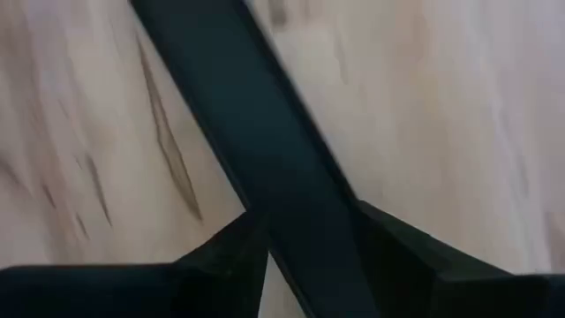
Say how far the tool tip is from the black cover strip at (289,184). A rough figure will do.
My estimate: 4 cm.
